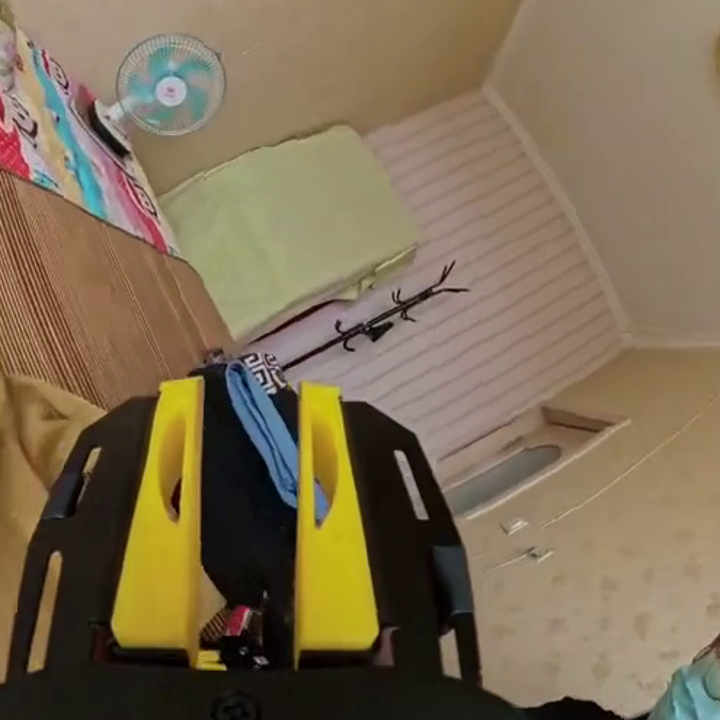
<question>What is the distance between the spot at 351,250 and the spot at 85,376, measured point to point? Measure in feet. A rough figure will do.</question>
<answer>6</answer>
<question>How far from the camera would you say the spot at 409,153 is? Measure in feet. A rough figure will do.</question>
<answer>9</answer>
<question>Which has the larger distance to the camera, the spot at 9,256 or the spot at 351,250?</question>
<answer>spot at 351,250</answer>
